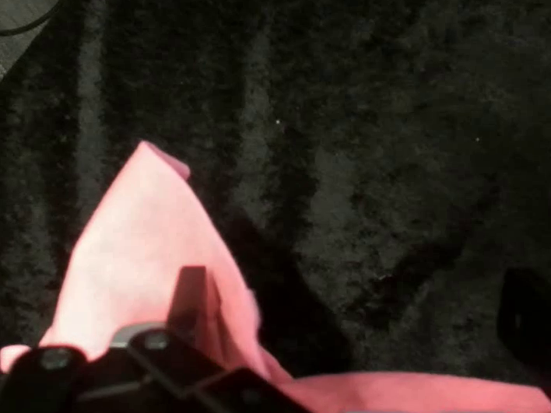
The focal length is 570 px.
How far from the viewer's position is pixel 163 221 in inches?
6.19

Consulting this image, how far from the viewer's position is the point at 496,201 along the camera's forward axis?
205 millimetres

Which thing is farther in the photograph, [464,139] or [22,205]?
[22,205]

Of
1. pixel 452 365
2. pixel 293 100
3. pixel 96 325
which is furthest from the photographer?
pixel 293 100

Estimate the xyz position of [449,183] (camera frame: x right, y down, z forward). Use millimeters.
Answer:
(63, -8, 210)

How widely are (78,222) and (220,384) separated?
16.4 centimetres

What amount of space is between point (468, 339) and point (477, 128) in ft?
0.247

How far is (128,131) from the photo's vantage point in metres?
0.241

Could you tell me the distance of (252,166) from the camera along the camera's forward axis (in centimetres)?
22.9

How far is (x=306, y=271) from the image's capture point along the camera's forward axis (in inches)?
8.66

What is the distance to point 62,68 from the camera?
24.4 cm

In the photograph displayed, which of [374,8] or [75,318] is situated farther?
[374,8]

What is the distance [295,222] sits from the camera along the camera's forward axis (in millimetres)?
223

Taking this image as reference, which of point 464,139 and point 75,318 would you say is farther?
point 464,139

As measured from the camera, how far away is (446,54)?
0.214 meters

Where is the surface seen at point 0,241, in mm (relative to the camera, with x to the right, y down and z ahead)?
(-120, 15, 244)

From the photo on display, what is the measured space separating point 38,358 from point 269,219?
0.429 ft

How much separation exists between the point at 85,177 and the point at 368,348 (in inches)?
5.33

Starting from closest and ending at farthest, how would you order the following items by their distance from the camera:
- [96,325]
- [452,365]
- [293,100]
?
[96,325]
[452,365]
[293,100]

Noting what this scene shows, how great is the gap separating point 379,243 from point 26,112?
161 millimetres

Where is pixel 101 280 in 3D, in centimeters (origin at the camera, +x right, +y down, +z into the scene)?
(-4.9, 2.1, 16.0)

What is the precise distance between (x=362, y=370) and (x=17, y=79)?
19.0 centimetres

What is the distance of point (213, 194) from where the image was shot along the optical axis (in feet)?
0.762
